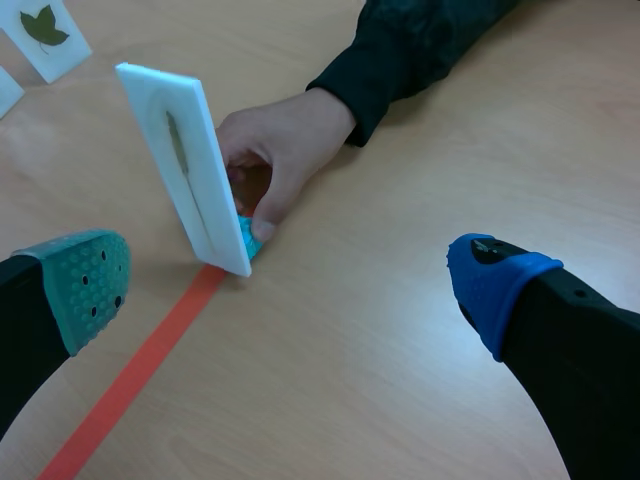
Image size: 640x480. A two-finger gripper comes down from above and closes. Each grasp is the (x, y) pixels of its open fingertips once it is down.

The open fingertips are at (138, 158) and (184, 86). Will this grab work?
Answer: Yes

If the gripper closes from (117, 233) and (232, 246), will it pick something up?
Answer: No

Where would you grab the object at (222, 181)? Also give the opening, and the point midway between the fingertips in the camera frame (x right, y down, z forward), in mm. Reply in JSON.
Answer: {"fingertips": [[116, 122], [237, 135]], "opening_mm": 71, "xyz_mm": [-81, -59, 210]}

